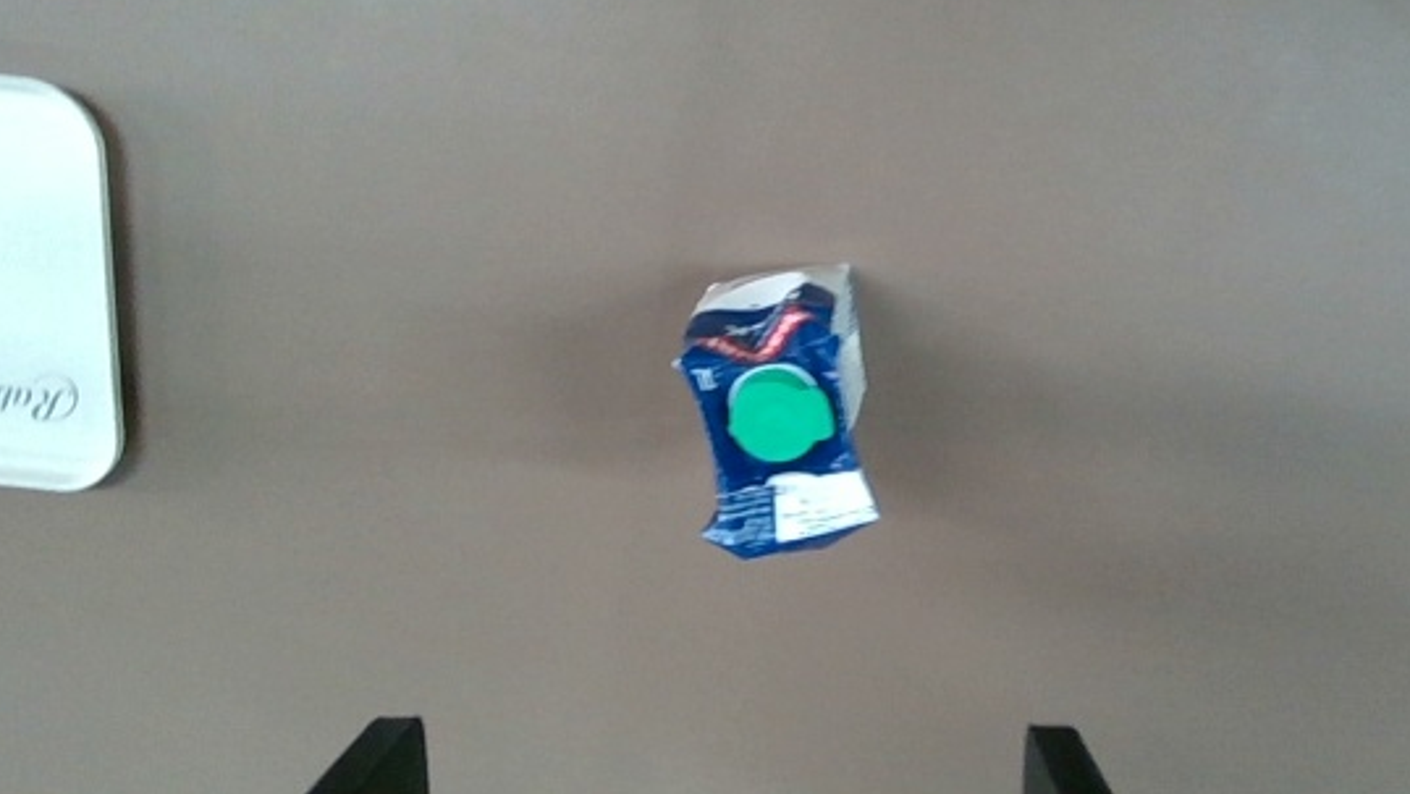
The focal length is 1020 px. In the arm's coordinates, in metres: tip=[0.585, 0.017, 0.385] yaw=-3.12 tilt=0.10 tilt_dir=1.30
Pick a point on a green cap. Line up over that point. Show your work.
Green cap: pixel (777, 404)
Going straight down, the gripper lands at: (782, 437)
Offset right in the image: about -0.001 m
Offset up in the image: about 0.011 m
Image right, in the arm's axes = (cos(yaw), sin(yaw)) = (cos(-3.12), sin(-3.12)) = (-1.000, -0.022)
Image up, in the arm's axes = (-sin(yaw), cos(yaw)) = (0.022, -1.000)
Move = offset right * image right + offset up * image up = -0.001 * (-1.000, -0.022) + 0.011 * (0.022, -1.000) = (0.001, -0.011) m
New position = tip + move = (0.585, 0.017) + (0.001, -0.011) = (0.586, 0.006) m
Length of the move = sqrt(0.001^2 + (-0.011)^2) = 0.011 m
Lined up to begin with (within 0.02 m)? 0.011 < 0.02, so yes
